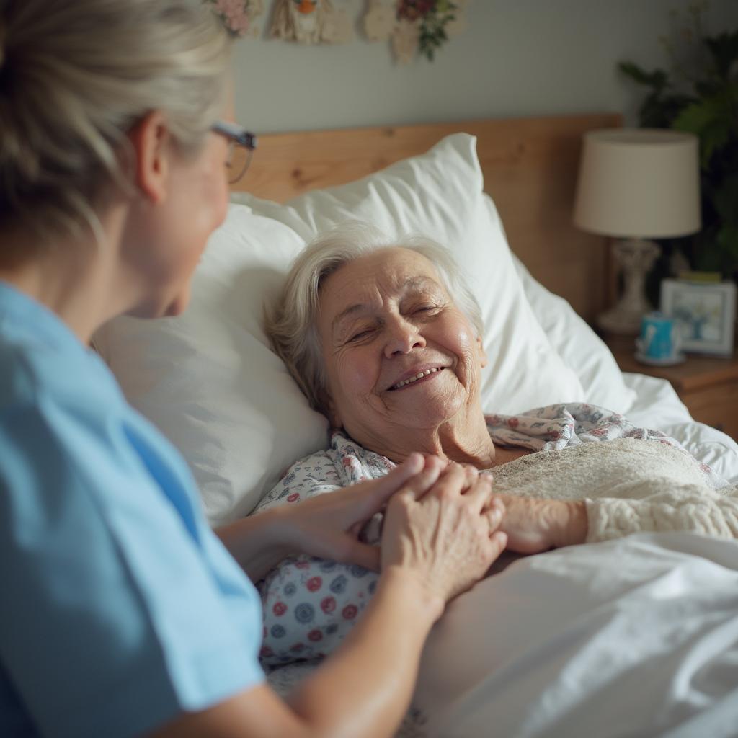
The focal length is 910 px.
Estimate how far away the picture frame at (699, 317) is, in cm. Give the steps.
Opposite edges: (659, 308), (736, 308)
True size: about 24.3 cm
Size in the image = 736 - 659 = 77 px
Depth = focal length * true size / size in the image = 910 * 24.3 / 77 = 287.2 cm
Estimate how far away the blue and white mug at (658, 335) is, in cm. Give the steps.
Opposite edges: (658, 312), (658, 365)
True size: about 16.4 cm
Size in the image = 365 - 312 = 53 px
Depth = focal length * true size / size in the image = 910 * 16.4 / 53 = 281.6 cm
